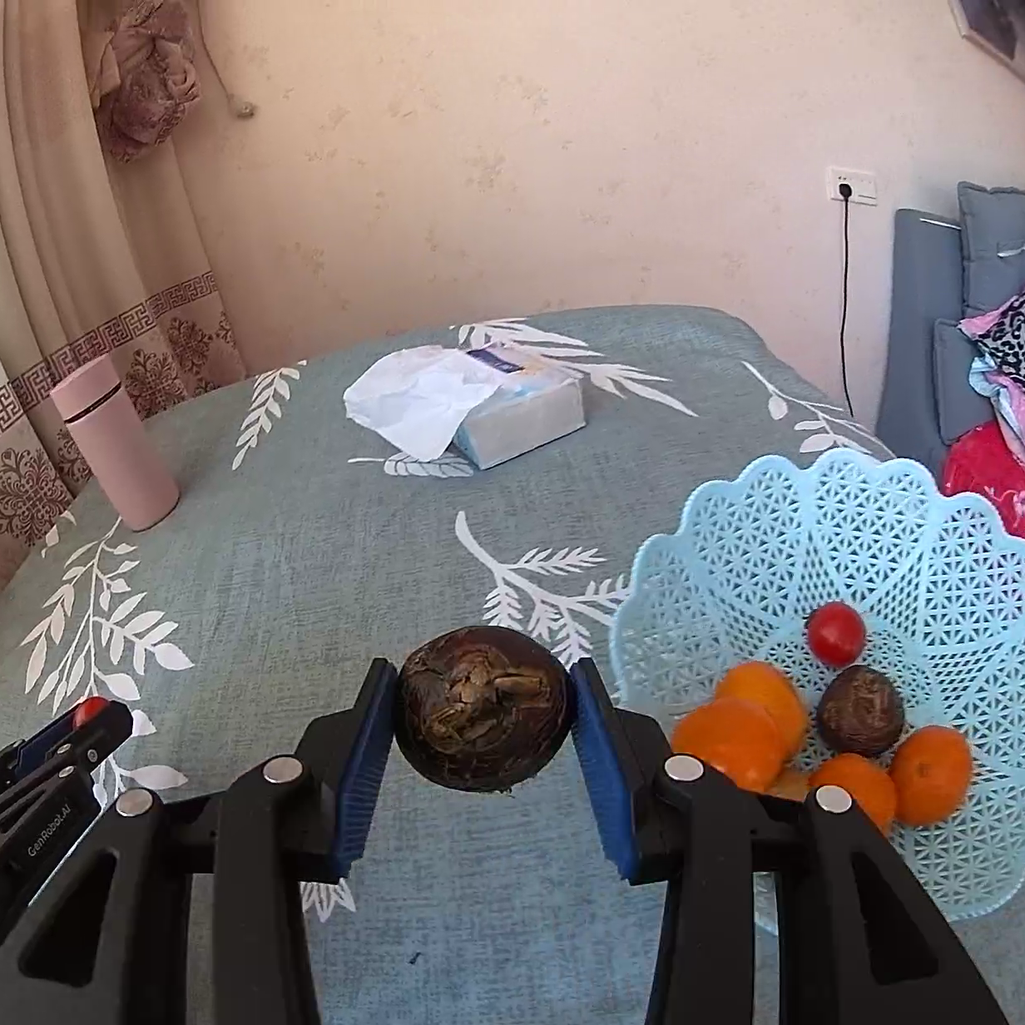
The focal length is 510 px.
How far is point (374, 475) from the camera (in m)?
0.373
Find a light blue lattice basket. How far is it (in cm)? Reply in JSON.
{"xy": [764, 538], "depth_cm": 21.7}
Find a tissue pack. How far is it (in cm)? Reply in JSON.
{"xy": [532, 407], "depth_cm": 34.0}
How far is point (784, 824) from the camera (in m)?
0.065
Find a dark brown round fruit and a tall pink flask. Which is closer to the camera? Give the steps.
Dark brown round fruit: at (482, 719), depth: about 10.2 cm
Tall pink flask: at (93, 403), depth: about 32.3 cm
Depths: 10.2 < 32.3
Answer: dark brown round fruit
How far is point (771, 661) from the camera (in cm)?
19.9
